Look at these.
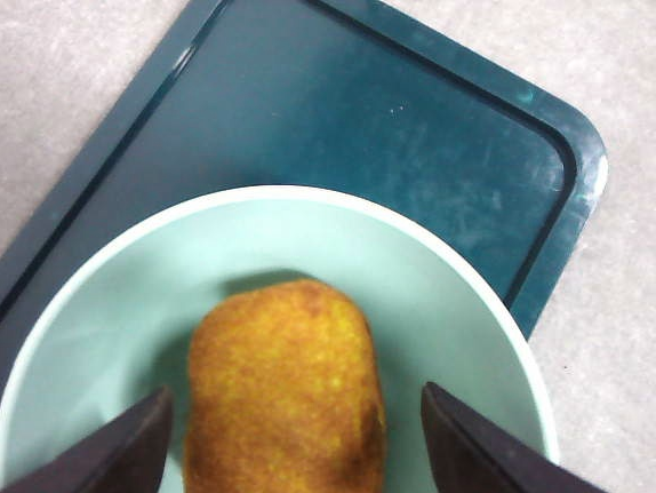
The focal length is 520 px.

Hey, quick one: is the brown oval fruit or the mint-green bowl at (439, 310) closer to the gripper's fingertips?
The brown oval fruit
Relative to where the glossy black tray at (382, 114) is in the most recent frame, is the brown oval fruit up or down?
Down
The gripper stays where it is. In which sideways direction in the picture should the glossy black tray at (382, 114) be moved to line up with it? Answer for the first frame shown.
Left
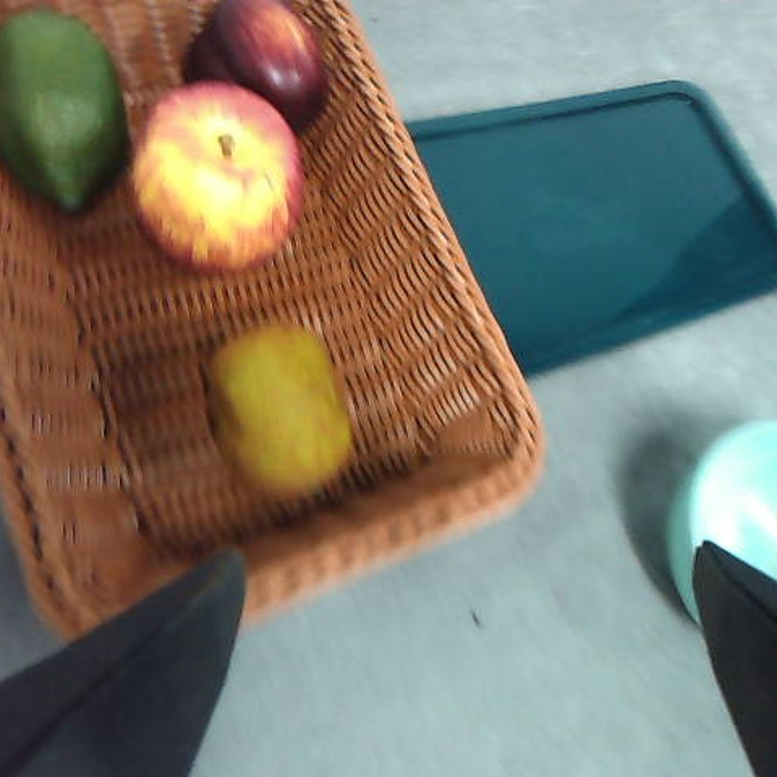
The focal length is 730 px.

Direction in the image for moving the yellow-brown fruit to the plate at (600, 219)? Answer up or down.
Up
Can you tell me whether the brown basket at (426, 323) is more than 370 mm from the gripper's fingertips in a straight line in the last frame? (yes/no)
No
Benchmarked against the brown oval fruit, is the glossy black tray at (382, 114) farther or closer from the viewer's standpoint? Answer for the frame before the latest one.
Farther
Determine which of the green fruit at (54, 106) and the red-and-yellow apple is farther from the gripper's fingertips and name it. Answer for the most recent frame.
The green fruit
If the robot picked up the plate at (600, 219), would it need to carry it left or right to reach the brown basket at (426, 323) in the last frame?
Left
